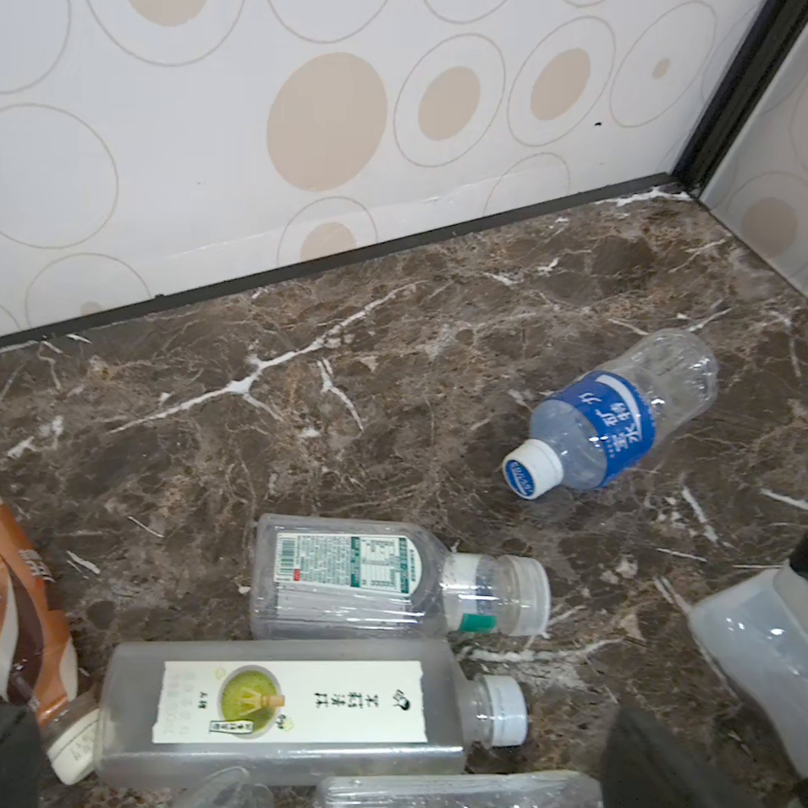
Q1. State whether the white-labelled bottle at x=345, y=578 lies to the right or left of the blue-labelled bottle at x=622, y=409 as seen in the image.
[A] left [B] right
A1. [A]

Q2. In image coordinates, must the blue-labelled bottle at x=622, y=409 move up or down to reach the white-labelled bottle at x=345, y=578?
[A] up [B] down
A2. [B]

